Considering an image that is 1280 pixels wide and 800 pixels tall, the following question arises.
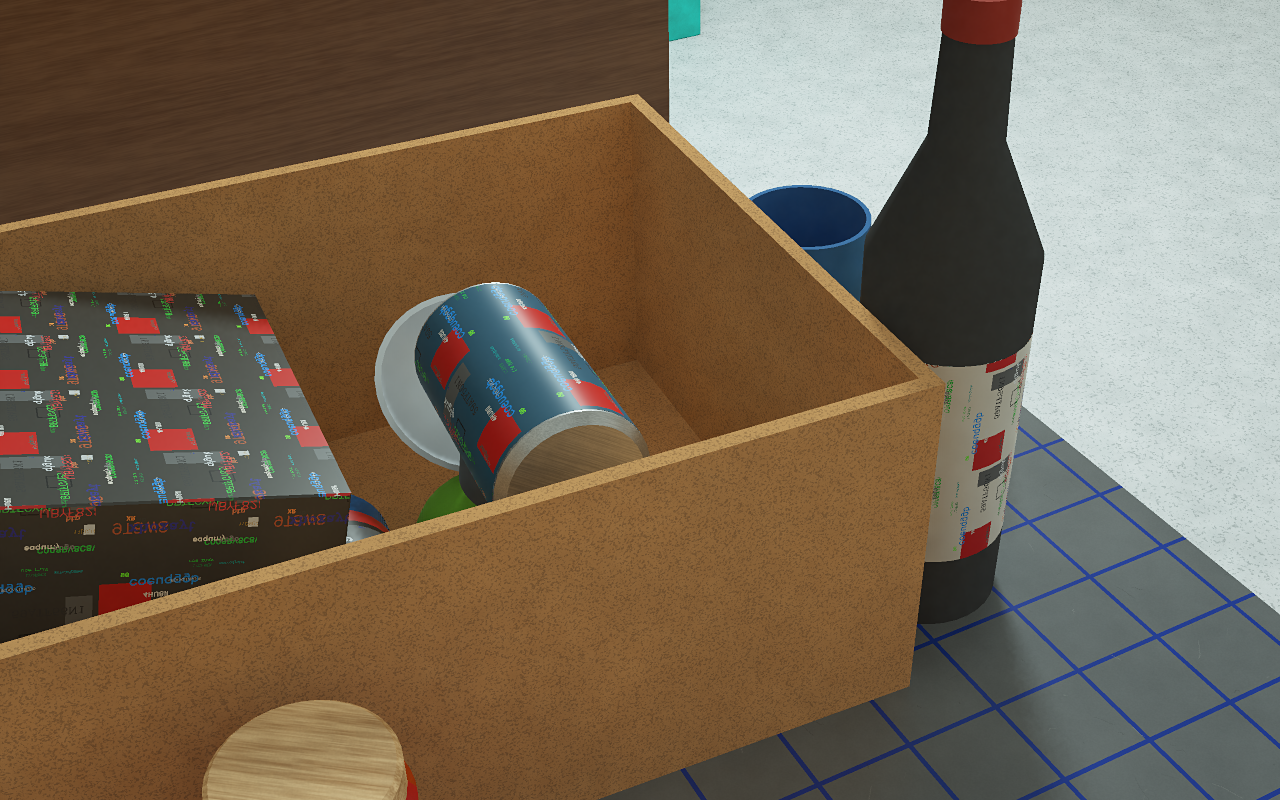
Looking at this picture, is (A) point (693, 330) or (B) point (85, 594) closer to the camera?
(B) point (85, 594)

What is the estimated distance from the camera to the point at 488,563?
1.803 feet

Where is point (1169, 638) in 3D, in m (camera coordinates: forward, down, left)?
(0.719, 0.113, -0.250)

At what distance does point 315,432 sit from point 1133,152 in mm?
2355

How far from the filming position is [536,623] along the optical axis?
1.890 ft

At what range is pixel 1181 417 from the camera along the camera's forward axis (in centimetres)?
206.7

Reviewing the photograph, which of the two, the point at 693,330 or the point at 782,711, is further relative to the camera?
the point at 693,330

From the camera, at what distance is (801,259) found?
0.677 meters

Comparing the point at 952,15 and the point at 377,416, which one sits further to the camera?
the point at 377,416

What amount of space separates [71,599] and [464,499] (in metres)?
0.193

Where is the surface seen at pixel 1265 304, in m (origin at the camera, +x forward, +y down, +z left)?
(2.292, -0.144, -0.942)

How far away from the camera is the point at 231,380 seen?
2.151 feet

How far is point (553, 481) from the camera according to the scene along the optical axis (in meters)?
0.590

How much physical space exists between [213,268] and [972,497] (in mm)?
389

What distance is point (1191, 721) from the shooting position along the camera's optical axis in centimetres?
67.7

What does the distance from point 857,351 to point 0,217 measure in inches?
25.07

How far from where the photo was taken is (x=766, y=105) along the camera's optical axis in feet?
9.481
